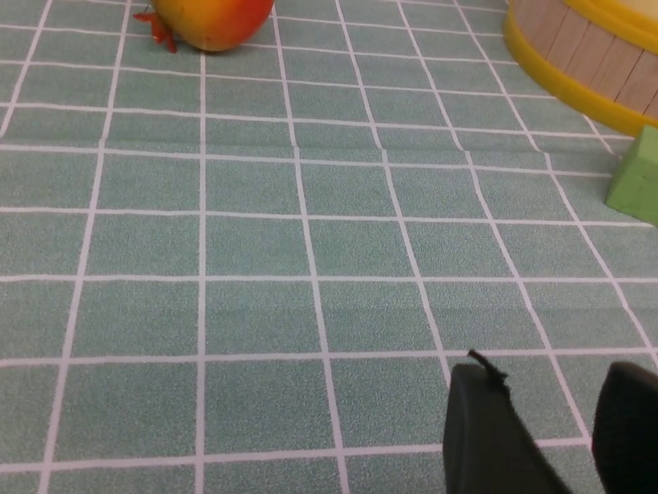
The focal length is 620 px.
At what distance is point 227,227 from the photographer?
275 millimetres

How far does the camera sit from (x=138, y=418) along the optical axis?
0.208 m

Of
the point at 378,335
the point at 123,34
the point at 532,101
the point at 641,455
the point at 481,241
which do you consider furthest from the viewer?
the point at 532,101

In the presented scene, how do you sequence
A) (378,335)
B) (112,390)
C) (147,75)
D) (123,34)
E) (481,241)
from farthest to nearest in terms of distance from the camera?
(123,34) → (147,75) → (481,241) → (378,335) → (112,390)

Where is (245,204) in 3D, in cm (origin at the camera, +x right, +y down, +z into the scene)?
(-3.9, -2.0, 28.8)

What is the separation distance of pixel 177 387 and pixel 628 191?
0.244 m

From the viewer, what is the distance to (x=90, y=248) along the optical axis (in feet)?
0.834

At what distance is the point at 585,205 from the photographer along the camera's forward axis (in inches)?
13.02

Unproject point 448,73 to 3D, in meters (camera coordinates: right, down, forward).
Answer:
(0.077, -0.112, 0.403)

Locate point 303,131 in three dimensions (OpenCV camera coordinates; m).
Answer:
(-0.014, -0.062, 0.335)

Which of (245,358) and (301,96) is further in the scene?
(301,96)

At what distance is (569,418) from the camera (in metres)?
0.240

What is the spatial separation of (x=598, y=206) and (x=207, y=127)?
0.209 meters

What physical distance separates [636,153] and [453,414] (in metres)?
0.255

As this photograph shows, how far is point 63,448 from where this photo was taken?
198 mm

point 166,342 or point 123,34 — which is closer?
point 166,342

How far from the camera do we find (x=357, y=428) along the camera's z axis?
22.1 centimetres

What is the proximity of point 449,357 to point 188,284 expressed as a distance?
0.109 metres

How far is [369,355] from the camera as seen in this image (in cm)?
24.3

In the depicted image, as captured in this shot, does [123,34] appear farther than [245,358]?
Yes

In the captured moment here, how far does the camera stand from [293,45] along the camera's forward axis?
394 mm

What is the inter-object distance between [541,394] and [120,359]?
0.161 metres

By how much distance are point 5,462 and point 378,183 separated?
20.3 centimetres
